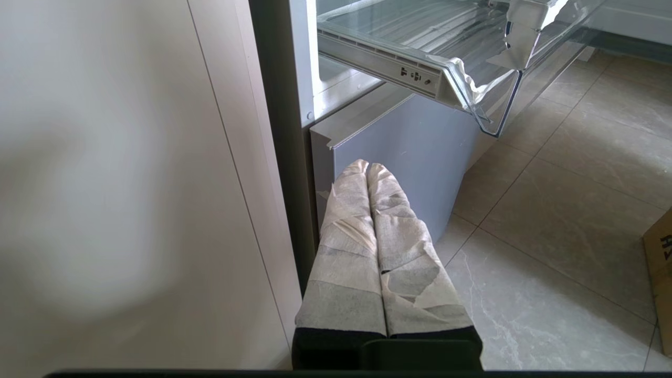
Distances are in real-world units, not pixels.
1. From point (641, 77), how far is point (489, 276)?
About 188.1 cm apart.
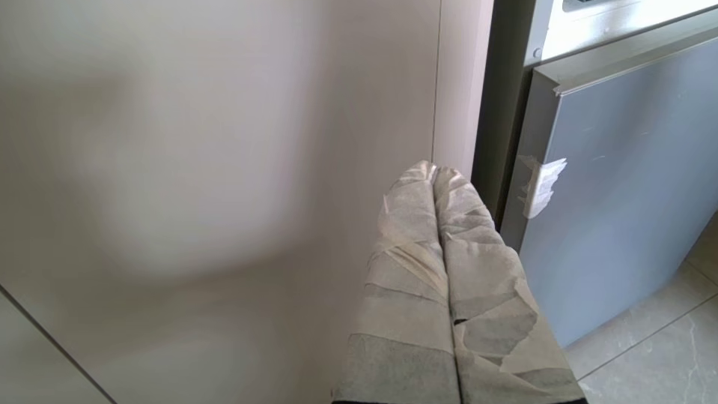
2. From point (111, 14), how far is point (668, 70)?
About 59.4 cm apart.
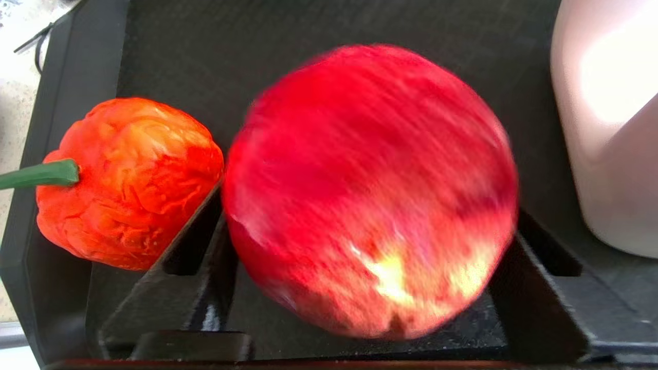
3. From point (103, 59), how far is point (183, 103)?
About 9.0 cm apart.
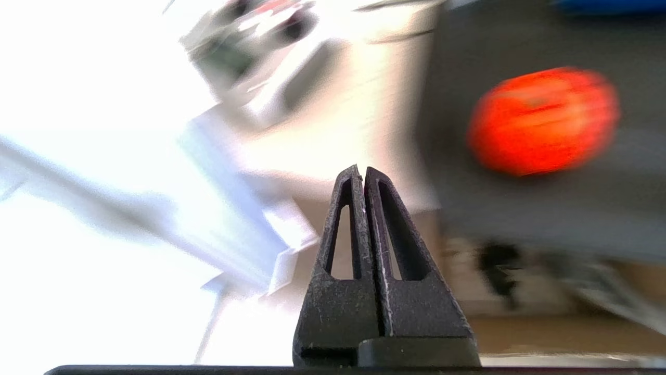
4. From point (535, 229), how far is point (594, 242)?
About 4.0 cm apart.
